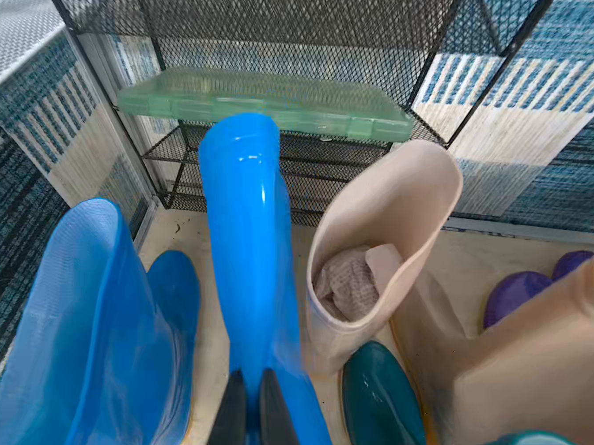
(1) closer one? the surface at [440, 98] / the tall bright blue boot located at [249, 235]
a. the surface at [440, 98] b. the tall bright blue boot located at [249, 235]
Solution: b.
(2) Estimate the camera's range to the surface at [31, 33].
a. 361 millimetres b. 191 millimetres c. 683 millimetres
Solution: b.
(3) Give me the depth of the surface at [20, 304].
a. 445 millimetres b. 299 millimetres c. 201 millimetres
Solution: b.
(4) Can you see whether the surface at [80, 132] or the surface at [141, 349] is farther from the camera?
a. the surface at [141, 349] b. the surface at [80, 132]
Solution: b.
(5) What depth does the camera see the surface at [190, 431] at?
a. 165 millimetres b. 352 millimetres
Solution: b.
(6) What is the Euclidean distance between the tall bright blue boot located at [249, 235] and the surface at [440, 98]?
a. 404 millimetres b. 246 millimetres
Solution: a.
